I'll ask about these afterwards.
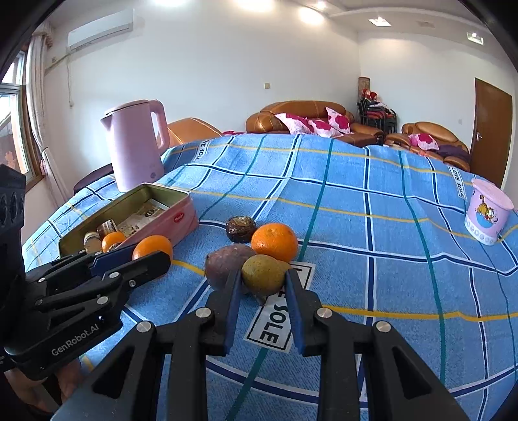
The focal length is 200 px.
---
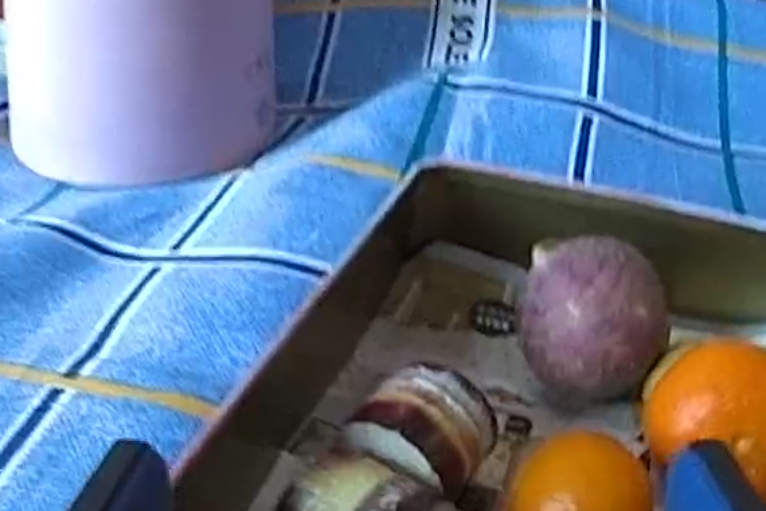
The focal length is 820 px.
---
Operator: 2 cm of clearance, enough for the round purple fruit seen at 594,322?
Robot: No.
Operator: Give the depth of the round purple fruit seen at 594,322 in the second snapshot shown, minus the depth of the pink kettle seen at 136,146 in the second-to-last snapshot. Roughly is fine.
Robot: -14 cm.
